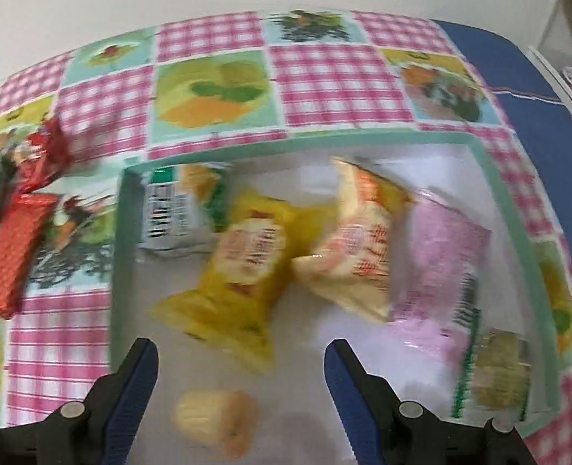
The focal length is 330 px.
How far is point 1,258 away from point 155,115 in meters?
0.195

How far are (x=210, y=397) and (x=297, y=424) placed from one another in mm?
65

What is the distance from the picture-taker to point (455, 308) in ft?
0.575

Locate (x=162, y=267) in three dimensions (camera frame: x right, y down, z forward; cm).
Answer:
(-8.5, 2.4, 22.0)

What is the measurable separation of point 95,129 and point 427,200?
302 mm

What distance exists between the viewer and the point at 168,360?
0.632 ft

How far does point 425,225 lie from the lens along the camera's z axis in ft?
0.692

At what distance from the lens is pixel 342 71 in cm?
31.2

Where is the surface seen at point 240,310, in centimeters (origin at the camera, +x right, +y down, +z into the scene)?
(-2.2, 3.9, 16.3)

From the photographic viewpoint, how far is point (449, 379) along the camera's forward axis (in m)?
0.190

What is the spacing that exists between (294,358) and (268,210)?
91 mm

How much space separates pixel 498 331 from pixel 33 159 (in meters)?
0.379

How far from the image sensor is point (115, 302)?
0.610 feet

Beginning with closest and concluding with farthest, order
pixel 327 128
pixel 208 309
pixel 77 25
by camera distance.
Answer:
pixel 208 309, pixel 327 128, pixel 77 25

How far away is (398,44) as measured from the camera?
1.128ft

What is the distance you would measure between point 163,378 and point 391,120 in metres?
0.282

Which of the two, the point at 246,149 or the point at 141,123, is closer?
the point at 246,149

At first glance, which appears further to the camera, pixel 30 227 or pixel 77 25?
pixel 77 25

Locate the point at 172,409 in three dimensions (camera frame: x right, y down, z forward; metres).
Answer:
(-0.068, 0.110, 0.178)

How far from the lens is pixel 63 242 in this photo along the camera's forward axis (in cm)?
23.1

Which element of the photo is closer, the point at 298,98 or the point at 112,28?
the point at 298,98

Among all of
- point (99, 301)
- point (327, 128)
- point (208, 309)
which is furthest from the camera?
point (327, 128)

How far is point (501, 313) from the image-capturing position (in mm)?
209
